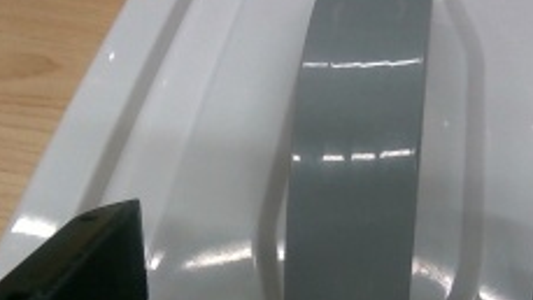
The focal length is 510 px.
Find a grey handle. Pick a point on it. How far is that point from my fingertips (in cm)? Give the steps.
Where the fingertips would meet: pixel (330, 236), depth ≈ 11.2 cm
Grey handle: pixel (361, 182), depth ≈ 9.4 cm
Ahead = object depth - fingertip depth = 9.4 - 11.2 = -1.8 cm
Right of the fingertips ≈ 0.4 cm
Down from the fingertips ≈ -1.1 cm
Total distance = √(ahead² + right² + down²) = √((-1.8)² + 0.4² + (-1.1)²) = 2.1 cm
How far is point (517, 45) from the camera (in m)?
0.164
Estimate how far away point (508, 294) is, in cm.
12.3
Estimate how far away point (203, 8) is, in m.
0.173
